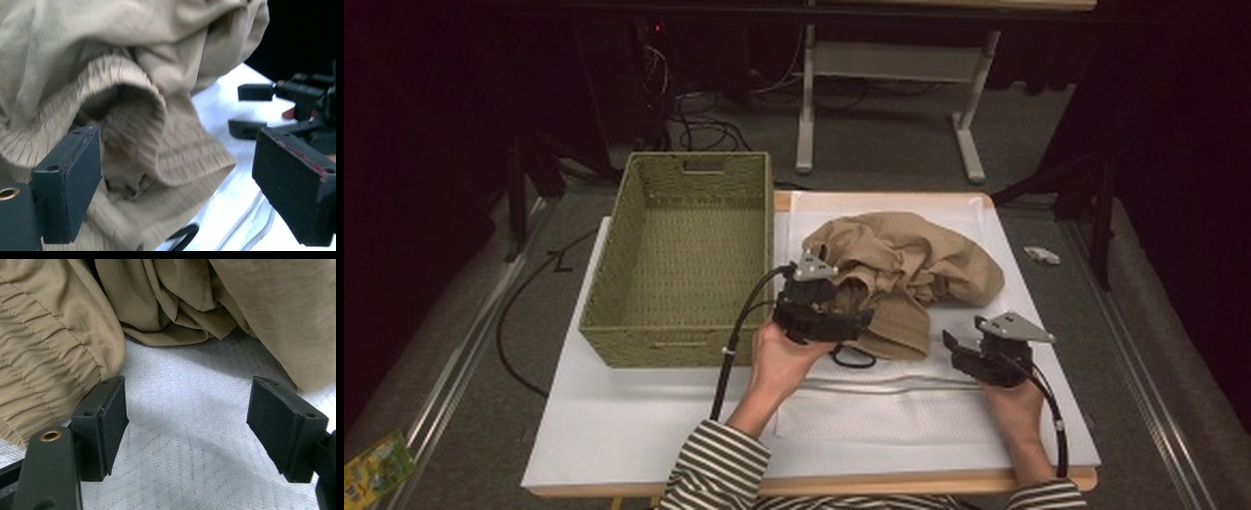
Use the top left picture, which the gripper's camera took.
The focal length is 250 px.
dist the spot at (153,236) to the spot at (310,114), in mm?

211 mm.

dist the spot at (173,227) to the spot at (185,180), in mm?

41 mm.

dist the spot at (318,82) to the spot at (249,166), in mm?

116 mm.

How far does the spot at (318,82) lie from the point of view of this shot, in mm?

278 mm.

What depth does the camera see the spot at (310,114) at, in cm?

28 cm.

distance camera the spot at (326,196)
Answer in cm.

7 cm.

